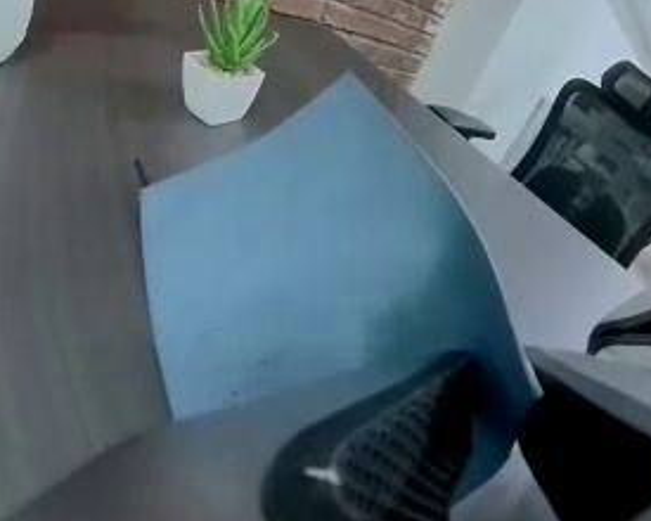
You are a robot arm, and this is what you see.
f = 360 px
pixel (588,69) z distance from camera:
1475 mm
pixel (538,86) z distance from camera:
951 mm
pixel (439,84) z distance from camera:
889 mm
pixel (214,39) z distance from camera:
277 mm
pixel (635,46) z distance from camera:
1569 mm
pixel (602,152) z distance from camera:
780 mm
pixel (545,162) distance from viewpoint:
879 mm
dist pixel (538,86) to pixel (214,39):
1112 mm
